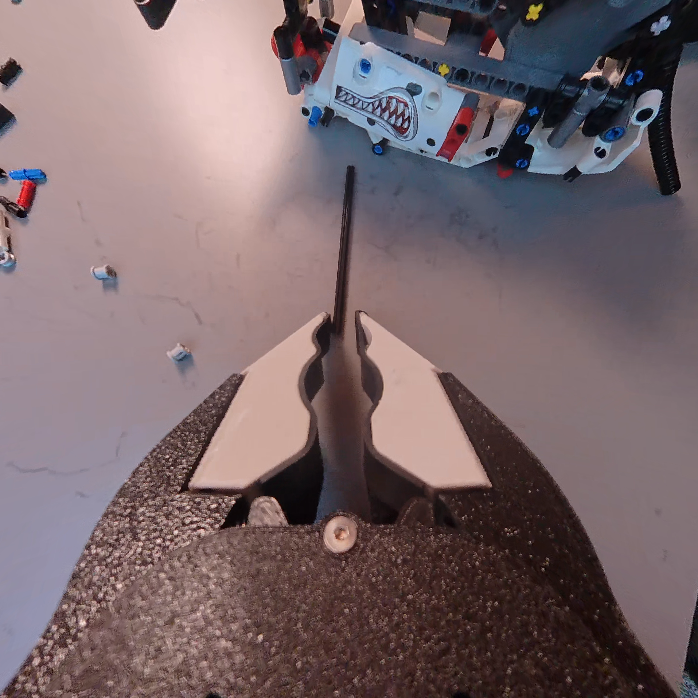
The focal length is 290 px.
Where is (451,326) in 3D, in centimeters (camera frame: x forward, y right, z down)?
(15.2, 5.3, -1.2)

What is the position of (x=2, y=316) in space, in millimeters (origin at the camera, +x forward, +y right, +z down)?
(160, -189, -18)

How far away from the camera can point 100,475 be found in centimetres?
14.6

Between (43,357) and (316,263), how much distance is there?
153 mm

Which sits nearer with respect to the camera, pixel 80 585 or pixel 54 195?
pixel 80 585

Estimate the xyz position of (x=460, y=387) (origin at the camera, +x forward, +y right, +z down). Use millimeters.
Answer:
(92, 35, 12)

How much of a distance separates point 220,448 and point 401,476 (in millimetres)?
44

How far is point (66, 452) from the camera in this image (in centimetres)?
14.8

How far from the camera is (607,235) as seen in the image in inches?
6.14

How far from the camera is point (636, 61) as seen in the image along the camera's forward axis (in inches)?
4.30

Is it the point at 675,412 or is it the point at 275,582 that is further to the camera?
the point at 675,412

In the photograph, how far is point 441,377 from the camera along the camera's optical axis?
0.096 m

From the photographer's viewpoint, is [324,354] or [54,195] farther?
[54,195]

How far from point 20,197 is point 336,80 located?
187 millimetres

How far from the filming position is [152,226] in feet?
0.544

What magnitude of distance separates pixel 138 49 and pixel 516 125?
0.755ft

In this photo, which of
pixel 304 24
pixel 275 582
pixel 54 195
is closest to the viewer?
pixel 275 582

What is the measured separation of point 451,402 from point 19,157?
0.903ft

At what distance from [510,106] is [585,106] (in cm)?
4.5

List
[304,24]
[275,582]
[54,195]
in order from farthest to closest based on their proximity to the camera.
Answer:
[54,195]
[304,24]
[275,582]

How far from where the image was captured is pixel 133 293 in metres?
0.160

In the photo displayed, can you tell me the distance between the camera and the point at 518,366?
0.485ft

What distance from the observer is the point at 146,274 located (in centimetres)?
16.2
